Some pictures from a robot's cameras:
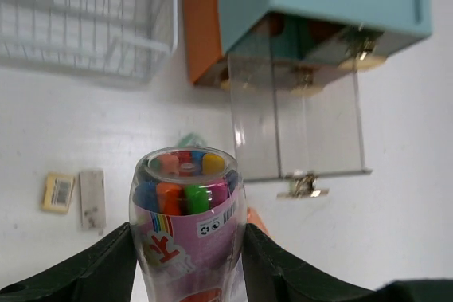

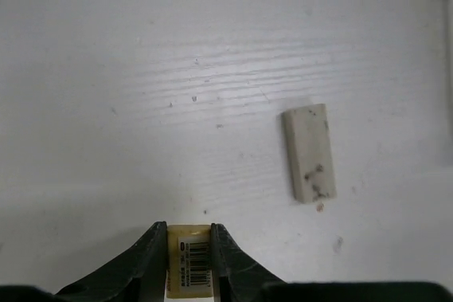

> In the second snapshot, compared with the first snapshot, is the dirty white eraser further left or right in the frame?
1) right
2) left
1
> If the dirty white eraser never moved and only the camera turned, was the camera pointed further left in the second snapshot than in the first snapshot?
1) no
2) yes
2
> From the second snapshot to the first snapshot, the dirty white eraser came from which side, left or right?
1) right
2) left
1
